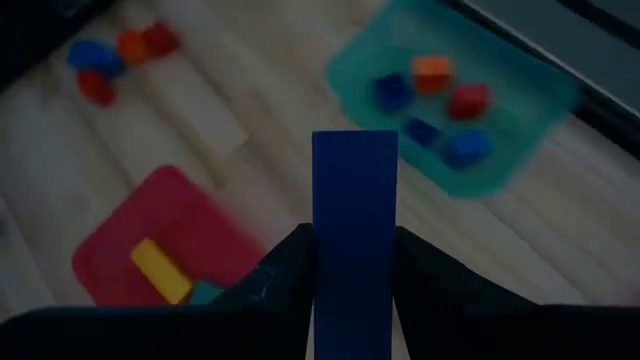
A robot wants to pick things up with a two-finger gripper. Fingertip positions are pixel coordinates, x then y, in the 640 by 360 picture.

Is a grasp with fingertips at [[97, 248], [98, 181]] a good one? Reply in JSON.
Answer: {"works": false, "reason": "finger_hits_object"}

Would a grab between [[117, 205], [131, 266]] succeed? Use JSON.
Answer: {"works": true}

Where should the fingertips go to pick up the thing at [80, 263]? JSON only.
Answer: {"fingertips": [[100, 297], [181, 263]]}

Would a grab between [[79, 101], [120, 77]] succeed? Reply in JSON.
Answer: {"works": true}

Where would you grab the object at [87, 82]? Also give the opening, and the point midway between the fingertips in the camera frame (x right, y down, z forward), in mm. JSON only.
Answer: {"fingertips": [[72, 77], [115, 41]], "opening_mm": 71, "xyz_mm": [-301, -162, 421]}

